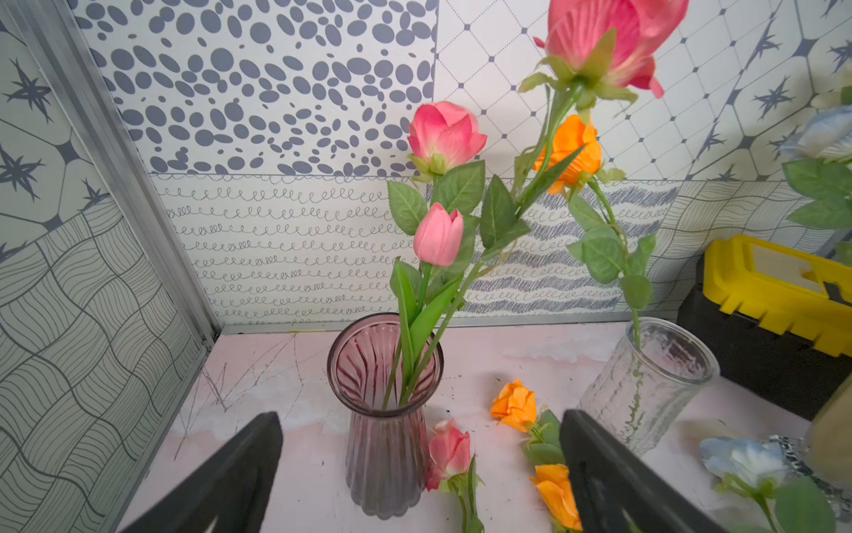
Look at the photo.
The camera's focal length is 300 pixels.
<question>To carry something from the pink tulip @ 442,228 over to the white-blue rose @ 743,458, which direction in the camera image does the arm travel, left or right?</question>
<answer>Right</answer>
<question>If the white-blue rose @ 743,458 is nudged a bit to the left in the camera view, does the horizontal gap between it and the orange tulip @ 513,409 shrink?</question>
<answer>Yes</answer>
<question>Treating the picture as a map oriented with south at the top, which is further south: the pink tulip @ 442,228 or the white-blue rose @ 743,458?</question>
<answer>The pink tulip</answer>
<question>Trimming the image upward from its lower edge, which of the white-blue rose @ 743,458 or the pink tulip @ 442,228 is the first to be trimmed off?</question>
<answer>The white-blue rose</answer>
